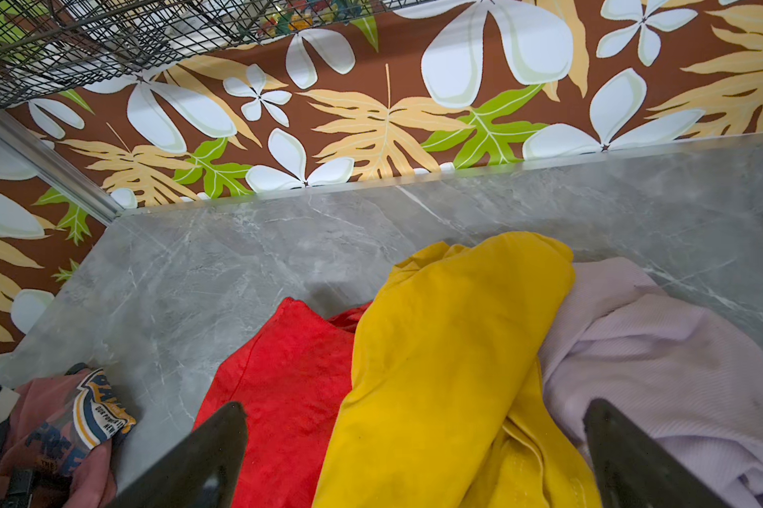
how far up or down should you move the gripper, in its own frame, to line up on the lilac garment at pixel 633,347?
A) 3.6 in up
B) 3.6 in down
B)
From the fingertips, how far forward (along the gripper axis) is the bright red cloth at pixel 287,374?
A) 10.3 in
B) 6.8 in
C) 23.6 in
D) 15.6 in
B)
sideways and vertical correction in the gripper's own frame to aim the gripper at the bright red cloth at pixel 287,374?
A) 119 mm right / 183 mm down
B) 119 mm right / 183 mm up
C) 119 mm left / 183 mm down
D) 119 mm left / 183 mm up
C)
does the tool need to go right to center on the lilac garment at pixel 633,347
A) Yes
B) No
A)
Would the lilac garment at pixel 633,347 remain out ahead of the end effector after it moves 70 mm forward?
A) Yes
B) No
A)
